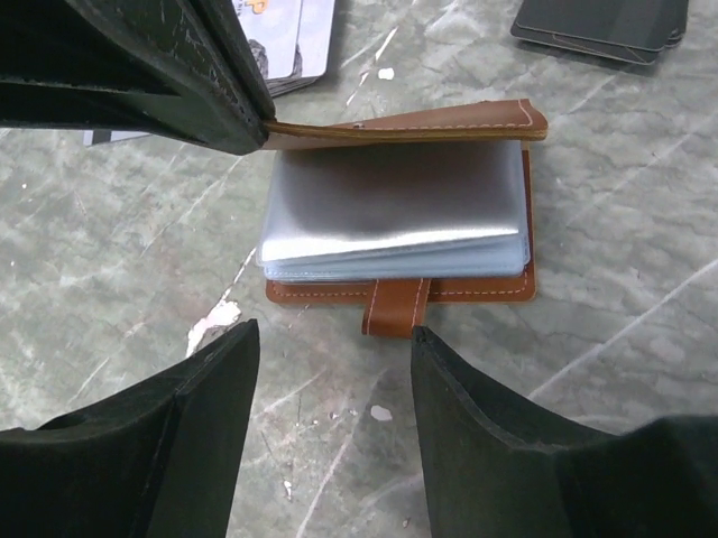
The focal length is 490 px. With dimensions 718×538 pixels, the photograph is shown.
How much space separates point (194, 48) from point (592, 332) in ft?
0.489

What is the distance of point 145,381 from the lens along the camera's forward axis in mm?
92

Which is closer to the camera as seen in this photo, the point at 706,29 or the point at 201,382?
the point at 201,382

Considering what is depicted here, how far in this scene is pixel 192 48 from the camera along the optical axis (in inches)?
3.39

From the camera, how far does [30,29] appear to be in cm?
8.2

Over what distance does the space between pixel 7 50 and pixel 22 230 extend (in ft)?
0.711

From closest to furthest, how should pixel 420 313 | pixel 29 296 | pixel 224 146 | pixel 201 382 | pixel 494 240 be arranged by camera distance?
pixel 201 382
pixel 224 146
pixel 494 240
pixel 420 313
pixel 29 296

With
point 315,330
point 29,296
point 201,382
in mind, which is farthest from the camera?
point 29,296

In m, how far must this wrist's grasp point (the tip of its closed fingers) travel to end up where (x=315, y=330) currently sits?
0.049

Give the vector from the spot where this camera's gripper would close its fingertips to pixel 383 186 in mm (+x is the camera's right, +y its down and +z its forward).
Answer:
(17, -46, 15)

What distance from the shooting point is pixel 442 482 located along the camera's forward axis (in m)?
0.087

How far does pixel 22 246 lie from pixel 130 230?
0.235 ft

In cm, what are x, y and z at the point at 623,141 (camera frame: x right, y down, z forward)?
(9.6, -4.6, 17.8)

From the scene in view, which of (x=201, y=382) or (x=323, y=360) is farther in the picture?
(x=323, y=360)

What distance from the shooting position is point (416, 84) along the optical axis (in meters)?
0.207

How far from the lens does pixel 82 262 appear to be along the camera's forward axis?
241mm

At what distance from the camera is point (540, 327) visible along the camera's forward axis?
172 mm

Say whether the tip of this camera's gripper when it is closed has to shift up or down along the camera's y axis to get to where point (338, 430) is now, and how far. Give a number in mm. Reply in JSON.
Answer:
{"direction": "down", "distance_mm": 44}

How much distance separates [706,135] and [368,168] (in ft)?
0.388

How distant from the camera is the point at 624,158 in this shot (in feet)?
0.578

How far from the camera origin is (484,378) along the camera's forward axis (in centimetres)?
9.6

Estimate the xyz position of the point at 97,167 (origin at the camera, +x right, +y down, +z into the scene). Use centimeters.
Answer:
(-13.8, -5.3, 25.2)

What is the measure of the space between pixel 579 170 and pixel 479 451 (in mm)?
147

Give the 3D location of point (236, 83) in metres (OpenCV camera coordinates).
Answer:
(-0.027, -0.041, 0.107)

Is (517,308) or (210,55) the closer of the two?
(210,55)

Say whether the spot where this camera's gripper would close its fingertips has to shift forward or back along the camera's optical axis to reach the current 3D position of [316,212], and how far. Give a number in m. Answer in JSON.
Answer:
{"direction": "forward", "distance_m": 0.019}

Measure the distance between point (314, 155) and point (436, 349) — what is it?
9.1 centimetres
